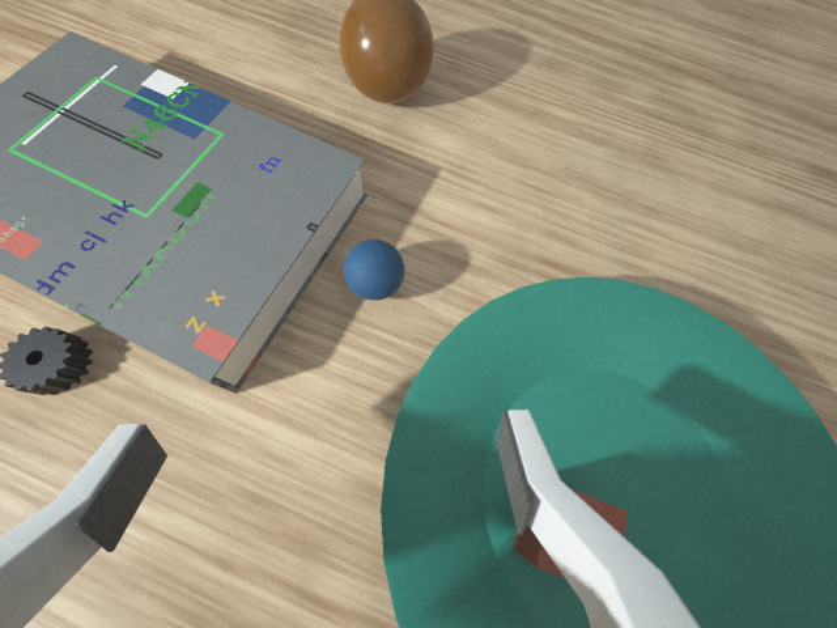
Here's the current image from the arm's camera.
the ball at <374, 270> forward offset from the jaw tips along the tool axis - 7.1 centimetres
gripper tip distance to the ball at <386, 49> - 18.3 centimetres
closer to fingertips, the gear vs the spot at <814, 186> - The gear
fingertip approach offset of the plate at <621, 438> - 2.8 centimetres
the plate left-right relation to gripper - Right
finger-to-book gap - 12.9 centimetres
